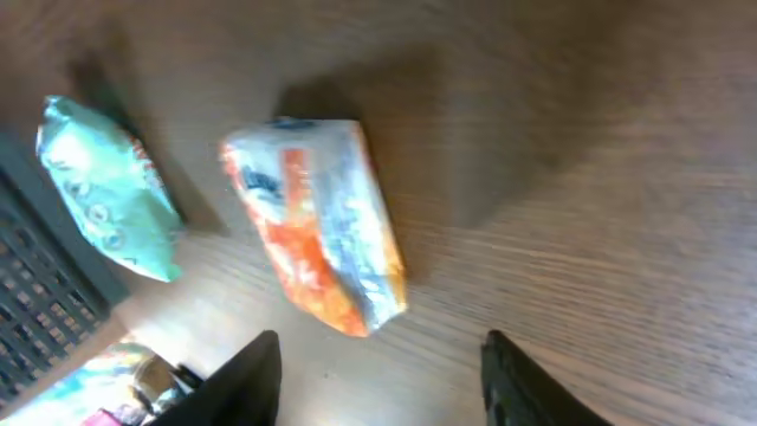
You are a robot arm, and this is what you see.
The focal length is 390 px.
Q1. how far r the fingers from the green packet @ (96, 161)
In millimeters, please.
A1. 203 millimetres

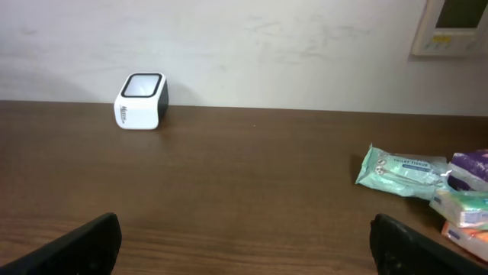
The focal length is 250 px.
Q2. how far r the fingers from the green packet @ (404, 175)
In millimeters, please.
A2. 337 millimetres

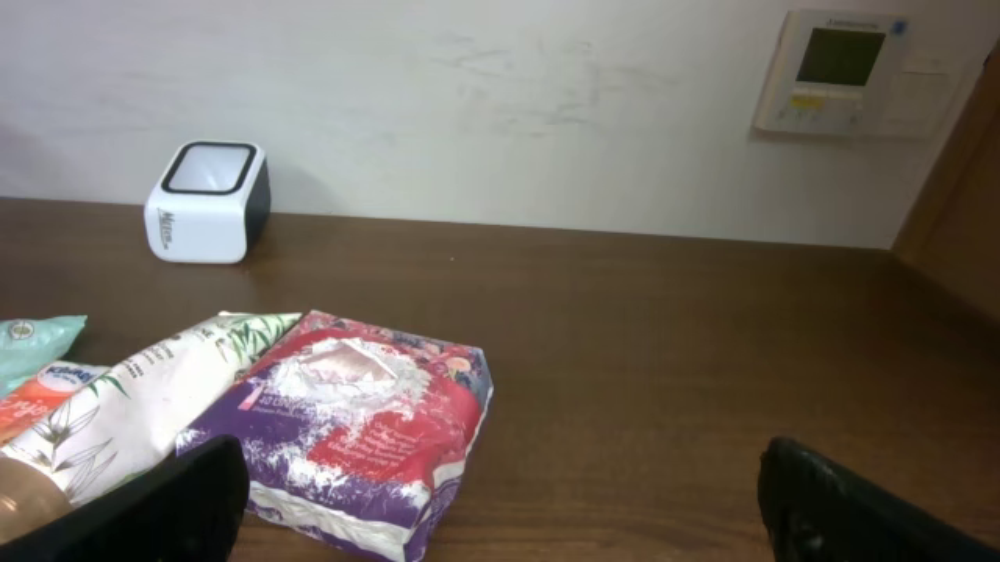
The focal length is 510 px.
Q3. how far r the fingers from the teal wipes pack @ (36, 341)
In millimeters, please.
A3. 379 millimetres

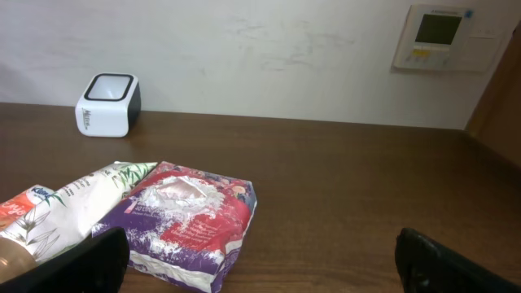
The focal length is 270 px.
Q4. how far r the fingers from the orange packet @ (15, 207)
In millimeters, please.
A4. 334 millimetres

